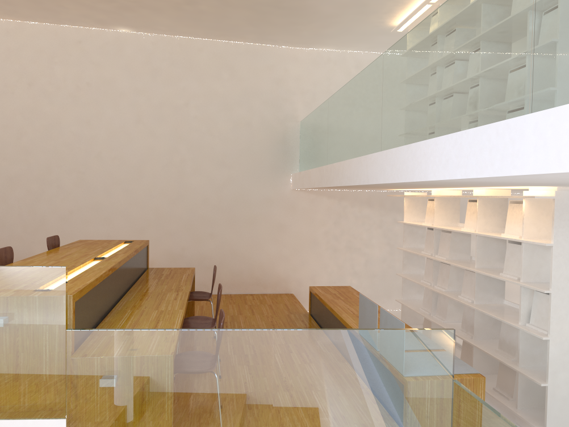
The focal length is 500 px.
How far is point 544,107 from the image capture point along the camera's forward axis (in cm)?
192

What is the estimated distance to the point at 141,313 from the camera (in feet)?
11.7

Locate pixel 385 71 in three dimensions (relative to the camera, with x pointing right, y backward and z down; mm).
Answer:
(748, -3713, -1049)

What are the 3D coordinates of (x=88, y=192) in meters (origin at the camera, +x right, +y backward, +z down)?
(-2.73, -7.03, -0.30)

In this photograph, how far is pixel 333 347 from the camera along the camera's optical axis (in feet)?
8.58

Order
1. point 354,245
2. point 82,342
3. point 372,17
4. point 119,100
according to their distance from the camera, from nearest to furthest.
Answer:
point 82,342 < point 372,17 < point 119,100 < point 354,245

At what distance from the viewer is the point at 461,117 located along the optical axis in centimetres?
257

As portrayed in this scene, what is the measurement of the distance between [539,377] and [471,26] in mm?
2581

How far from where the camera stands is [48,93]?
6903 millimetres

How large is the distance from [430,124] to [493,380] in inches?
107

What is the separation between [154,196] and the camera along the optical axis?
7.15m

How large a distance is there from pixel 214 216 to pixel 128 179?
4.30ft

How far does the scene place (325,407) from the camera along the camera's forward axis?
262 centimetres

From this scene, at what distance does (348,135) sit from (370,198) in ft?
9.89

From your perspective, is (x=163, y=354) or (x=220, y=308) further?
(x=220, y=308)

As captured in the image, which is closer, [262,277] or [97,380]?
[97,380]

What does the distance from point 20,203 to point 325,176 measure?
4.40m

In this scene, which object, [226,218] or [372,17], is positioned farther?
[226,218]

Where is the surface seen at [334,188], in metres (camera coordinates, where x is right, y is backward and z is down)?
(0.58, -5.86, -0.29)

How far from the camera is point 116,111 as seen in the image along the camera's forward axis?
704 cm

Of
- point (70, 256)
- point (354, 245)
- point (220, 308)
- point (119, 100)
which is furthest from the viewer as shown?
point (354, 245)

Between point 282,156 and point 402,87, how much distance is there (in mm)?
4097

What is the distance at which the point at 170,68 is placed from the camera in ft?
23.3
